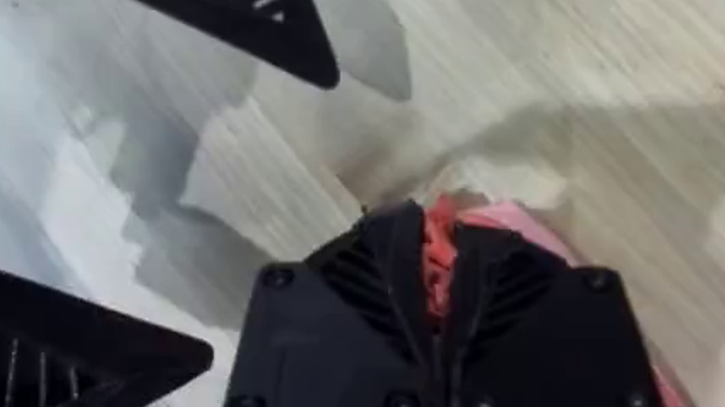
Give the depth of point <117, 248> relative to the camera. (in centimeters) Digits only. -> 32.4
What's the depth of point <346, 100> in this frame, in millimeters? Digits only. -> 281
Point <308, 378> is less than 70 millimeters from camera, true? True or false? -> false
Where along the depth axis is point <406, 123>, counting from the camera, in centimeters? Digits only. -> 27.2
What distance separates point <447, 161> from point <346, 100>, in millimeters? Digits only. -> 54
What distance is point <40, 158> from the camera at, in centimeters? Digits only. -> 33.6
